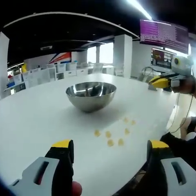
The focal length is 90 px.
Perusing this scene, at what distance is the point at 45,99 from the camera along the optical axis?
1.579 feet

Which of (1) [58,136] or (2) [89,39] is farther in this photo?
(2) [89,39]

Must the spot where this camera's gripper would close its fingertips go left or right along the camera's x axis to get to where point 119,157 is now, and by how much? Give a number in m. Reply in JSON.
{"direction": "right", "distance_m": 0.028}

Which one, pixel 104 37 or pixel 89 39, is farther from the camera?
pixel 89 39

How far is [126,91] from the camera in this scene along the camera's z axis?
553mm

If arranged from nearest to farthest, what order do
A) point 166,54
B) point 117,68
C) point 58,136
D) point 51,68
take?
1. point 58,136
2. point 166,54
3. point 51,68
4. point 117,68

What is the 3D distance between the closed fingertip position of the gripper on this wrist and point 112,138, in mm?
108

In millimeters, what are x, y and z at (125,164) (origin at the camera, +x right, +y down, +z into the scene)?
(51, 141, 136)

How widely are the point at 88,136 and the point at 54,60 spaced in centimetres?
811.6

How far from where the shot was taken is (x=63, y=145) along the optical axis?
0.087 m

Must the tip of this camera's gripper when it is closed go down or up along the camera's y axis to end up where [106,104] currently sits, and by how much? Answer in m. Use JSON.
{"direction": "up", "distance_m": 0.029}

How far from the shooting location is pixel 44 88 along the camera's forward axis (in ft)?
2.453

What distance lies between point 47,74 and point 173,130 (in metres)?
2.527

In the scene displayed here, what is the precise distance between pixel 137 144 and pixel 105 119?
137 mm

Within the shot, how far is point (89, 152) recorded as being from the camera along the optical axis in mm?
175

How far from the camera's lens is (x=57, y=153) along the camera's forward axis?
0.232ft

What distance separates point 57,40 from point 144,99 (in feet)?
18.821

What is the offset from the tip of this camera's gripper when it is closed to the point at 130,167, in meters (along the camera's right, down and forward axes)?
(0.045, 0.092, 0.004)

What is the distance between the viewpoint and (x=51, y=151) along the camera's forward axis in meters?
0.072

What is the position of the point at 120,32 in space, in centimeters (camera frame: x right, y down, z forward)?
(102.4, -348.5, 349.6)

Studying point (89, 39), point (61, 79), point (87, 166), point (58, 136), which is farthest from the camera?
point (89, 39)

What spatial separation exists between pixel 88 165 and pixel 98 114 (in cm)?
19.6

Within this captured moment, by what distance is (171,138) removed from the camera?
0.271 metres

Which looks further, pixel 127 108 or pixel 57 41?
pixel 57 41

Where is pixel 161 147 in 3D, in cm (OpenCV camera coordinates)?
(7.3, 6.0, 6.9)

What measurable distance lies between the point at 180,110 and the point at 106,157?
7.944 ft

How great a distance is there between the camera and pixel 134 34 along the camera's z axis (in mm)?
3339
